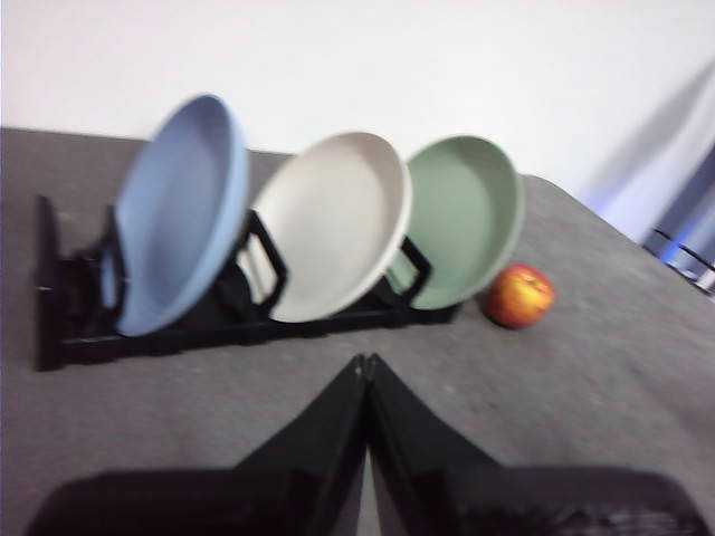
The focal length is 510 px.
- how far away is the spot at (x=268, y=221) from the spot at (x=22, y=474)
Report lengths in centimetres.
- 30.0 cm
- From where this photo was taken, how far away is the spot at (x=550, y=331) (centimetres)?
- 64.0 cm
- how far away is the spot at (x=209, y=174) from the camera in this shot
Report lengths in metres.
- 0.418 m
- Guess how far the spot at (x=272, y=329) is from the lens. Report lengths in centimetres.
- 46.2 cm
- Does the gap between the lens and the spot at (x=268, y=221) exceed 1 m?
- No
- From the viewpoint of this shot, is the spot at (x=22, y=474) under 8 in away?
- No
